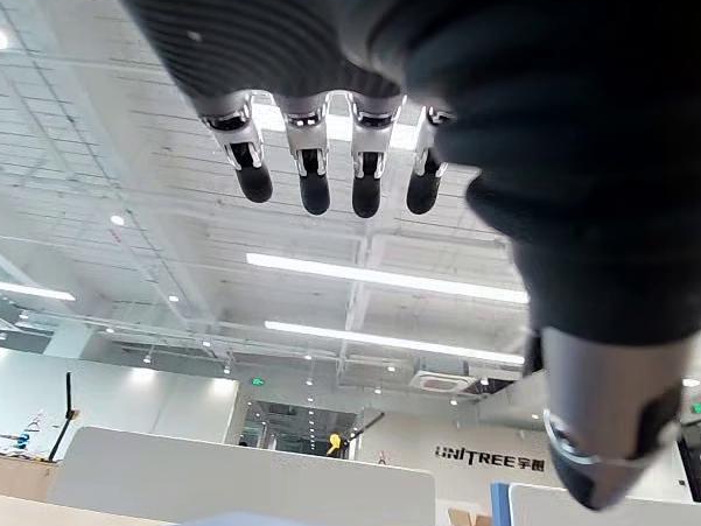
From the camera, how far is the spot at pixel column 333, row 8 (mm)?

55 mm

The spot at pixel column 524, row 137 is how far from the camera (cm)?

4.7 cm

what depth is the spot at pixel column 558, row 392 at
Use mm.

65 mm

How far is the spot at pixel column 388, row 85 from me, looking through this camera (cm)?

8.2 cm

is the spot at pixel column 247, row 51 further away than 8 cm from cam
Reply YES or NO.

NO

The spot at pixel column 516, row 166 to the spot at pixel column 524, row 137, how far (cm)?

0.4 cm

